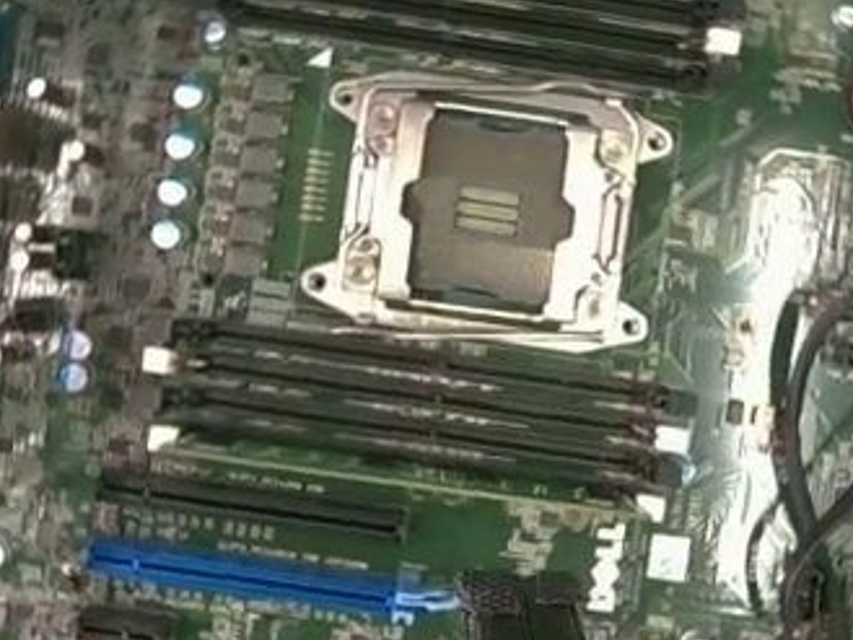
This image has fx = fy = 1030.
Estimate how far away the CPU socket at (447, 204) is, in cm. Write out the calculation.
Real span ≈ 8.3 cm
Endpoints: (349, 192), (627, 228)
Apparent span = √((627 - 349)² + (228 - 192)²) = 280 px
Distance from the camera = focal length × real span / apparent span = 1030 × 8.3 / 280 = 30.5 cm
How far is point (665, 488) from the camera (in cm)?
29.4
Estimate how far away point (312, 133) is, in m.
0.306
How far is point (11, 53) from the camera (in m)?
0.306
